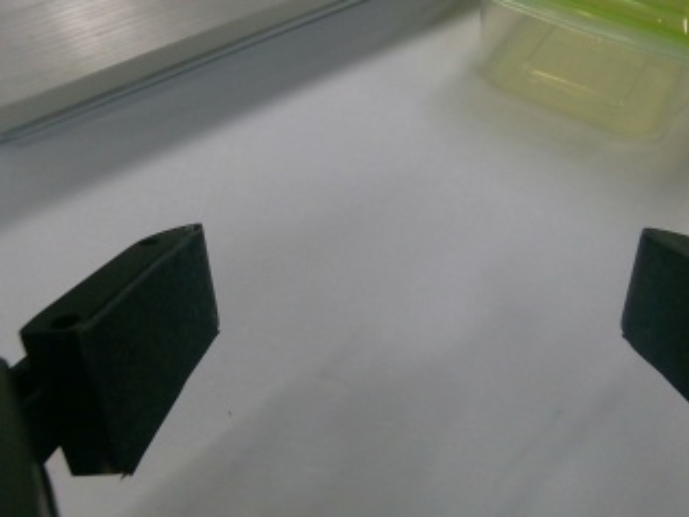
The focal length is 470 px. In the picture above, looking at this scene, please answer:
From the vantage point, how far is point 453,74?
21.6 centimetres

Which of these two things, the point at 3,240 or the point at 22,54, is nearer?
the point at 3,240

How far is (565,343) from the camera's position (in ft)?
0.450

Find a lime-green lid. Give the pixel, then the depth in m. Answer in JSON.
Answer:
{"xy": [672, 20], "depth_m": 0.149}

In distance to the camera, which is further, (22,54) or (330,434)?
(22,54)

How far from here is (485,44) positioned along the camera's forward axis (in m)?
0.213

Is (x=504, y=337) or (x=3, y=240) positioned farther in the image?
(x=3, y=240)

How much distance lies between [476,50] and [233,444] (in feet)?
0.678

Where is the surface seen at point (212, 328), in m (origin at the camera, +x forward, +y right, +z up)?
(0.097, -0.026, -0.014)

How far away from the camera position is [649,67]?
0.569 ft

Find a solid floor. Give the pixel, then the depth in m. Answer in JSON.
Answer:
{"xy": [93, 54], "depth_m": 0.200}

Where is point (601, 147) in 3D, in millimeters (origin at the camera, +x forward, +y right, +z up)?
(187, 109, 47)

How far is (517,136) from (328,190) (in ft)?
0.278

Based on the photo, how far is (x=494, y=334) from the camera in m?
0.140

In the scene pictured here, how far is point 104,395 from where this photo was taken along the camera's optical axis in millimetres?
67

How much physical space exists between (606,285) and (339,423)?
0.322 ft

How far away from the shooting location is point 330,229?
0.165 metres

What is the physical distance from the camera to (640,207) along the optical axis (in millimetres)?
168

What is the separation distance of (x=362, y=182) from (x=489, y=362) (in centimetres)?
8.2
